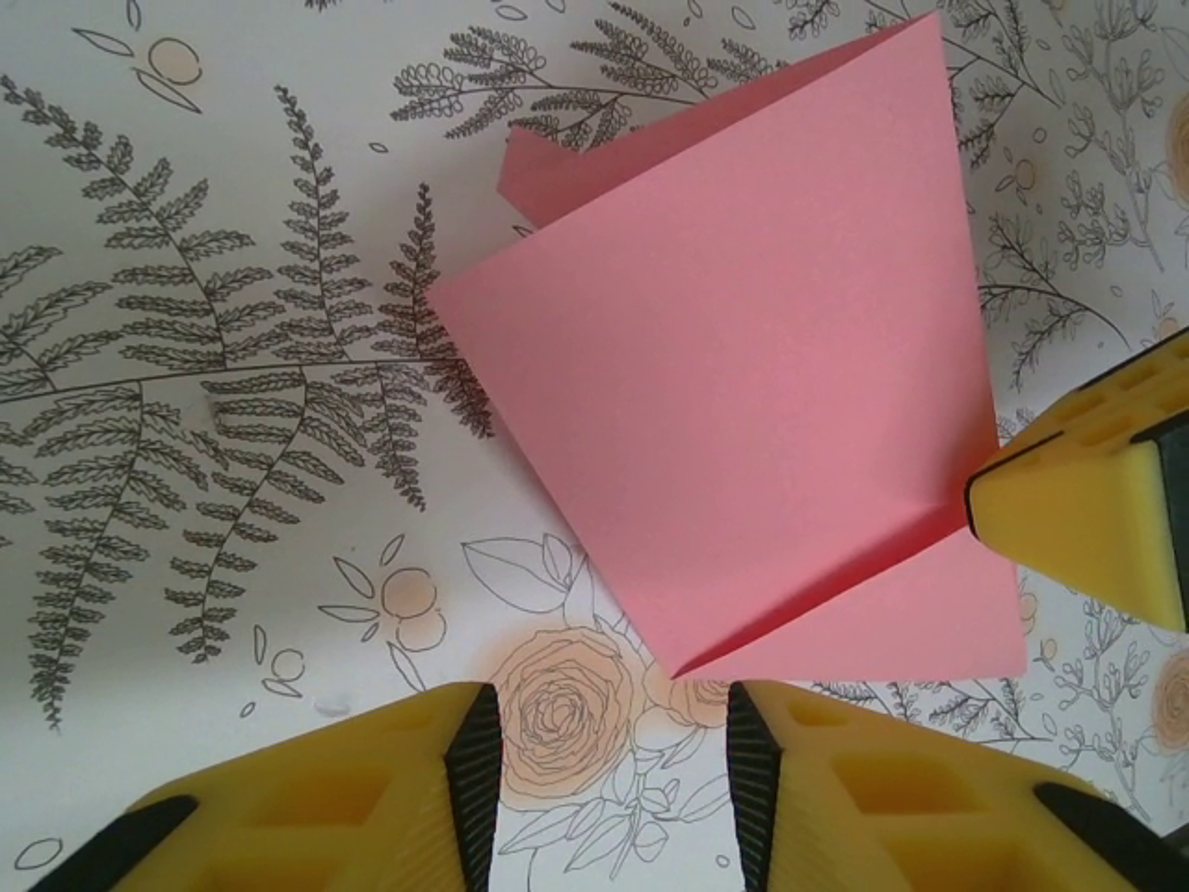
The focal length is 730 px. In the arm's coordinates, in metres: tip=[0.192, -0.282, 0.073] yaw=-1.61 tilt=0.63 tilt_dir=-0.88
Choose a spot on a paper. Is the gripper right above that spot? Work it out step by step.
Paper: at (729, 357)
Going straight down, the gripper lands at: (472, 606)
Gap right in the image: about 0.040 m
Gap up in the image: about 0.049 m
Image right, in the arm's axes = (cos(yaw), sin(yaw)) = (cos(-1.61), sin(-1.61)) = (-0.039, -0.999)
Image up, in the arm's axes = (-sin(yaw), cos(yaw)) = (0.999, -0.039)
Move = gap right * image right + gap up * image up = 0.040 * (-0.039, -0.999) + 0.049 * (0.999, -0.039) = (0.047, -0.042) m
Goal = tip + move = (0.192, -0.282) + (0.047, -0.042) = (0.239, -0.324) m
Distance to move = sqrt(0.047^2 + (-0.042)^2) = 0.063 m
Lined up (within 0.02 m)? 0.063 >= 0.02, so no
